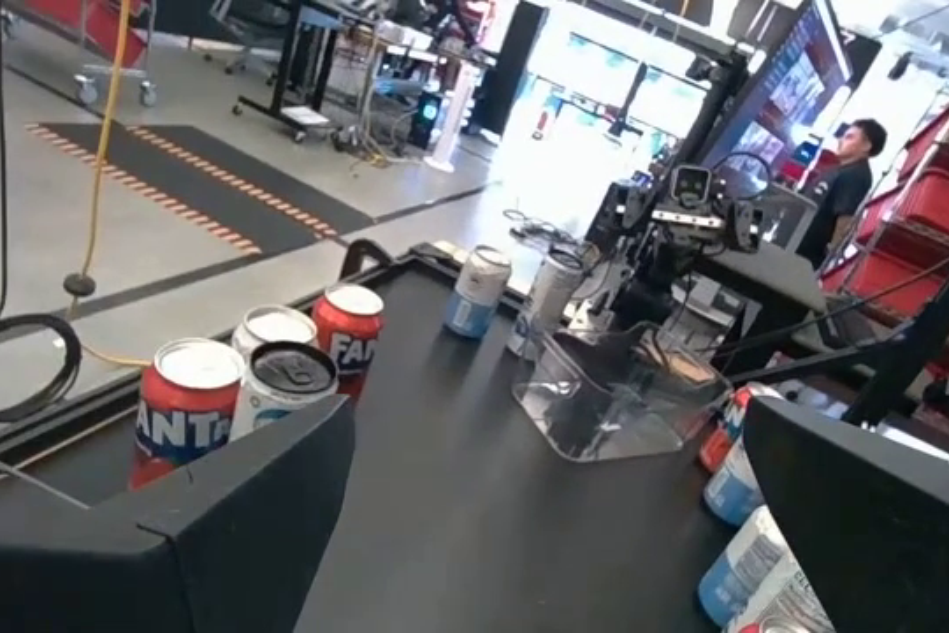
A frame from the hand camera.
The Euclidean distance from the gripper fingertips to the red can seen at (192, 377) is 33.4 centimeters.
